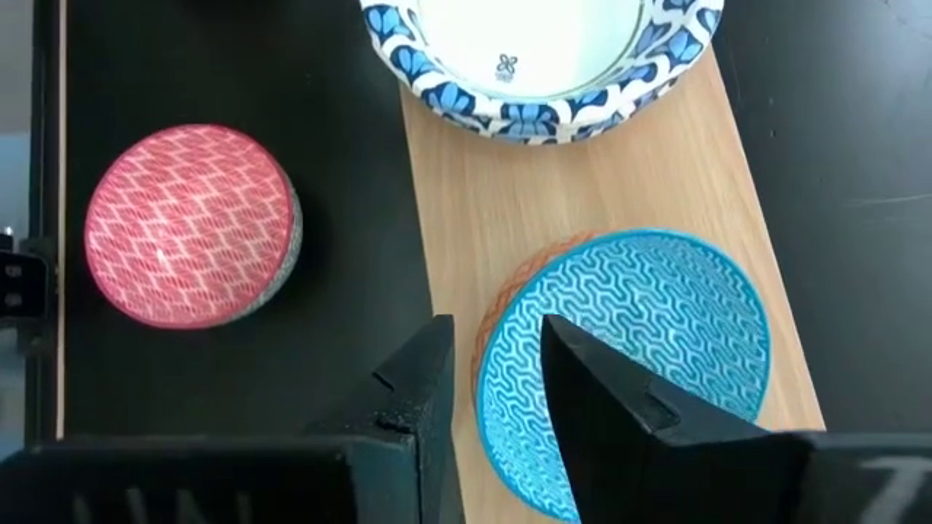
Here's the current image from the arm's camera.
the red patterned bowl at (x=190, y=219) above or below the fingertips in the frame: above
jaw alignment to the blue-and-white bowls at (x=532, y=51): right 2.7 cm / up 7.3 cm
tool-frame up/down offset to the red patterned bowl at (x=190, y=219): down 2.8 cm
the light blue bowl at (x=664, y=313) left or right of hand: right
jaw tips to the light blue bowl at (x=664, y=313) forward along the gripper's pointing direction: 10.1 cm
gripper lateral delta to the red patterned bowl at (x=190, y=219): left 19.4 cm
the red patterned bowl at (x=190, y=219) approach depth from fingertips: 20.7 cm
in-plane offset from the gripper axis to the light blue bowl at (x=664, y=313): right 8.2 cm / down 4.4 cm
